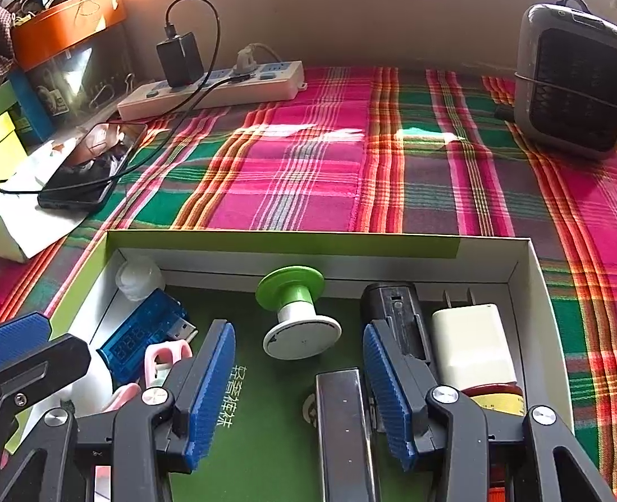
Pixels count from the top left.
Q1. How much more distant than pixel x=497, y=452 is pixel x=63, y=283?
A1. Measured from the camera, pixel x=63, y=283 sits behind pixel x=497, y=452 by 14.7 centimeters.

Q2. Between pixel x=410, y=164 and pixel x=63, y=283, how far is it?
A2. The direct distance between pixel x=63, y=283 and pixel x=410, y=164 works out to 28.1 centimeters.

Q3. Is pixel x=556, y=148 more distant from the camera than 50 centimeters?
A3. nope

Q4. Find the distance between pixel x=410, y=164 and the camera.
A4. From the lens, pixel x=410, y=164 is about 25.2 centimeters away.

Q5. Camera-to-pixel x=69, y=271 range?
A5. Pixel x=69, y=271 lies at roughly 22.0 centimeters from the camera.

Q6. What's the distance from my viewpoint to pixel x=110, y=285?
A6. The camera sees pixel x=110, y=285 at a depth of 19.2 centimeters.

Q7. If you stretched a string from pixel x=110, y=285 straight to pixel x=497, y=452, how long would it be?
A7. Going straight from pixel x=110, y=285 to pixel x=497, y=452 covers 21.5 centimeters.

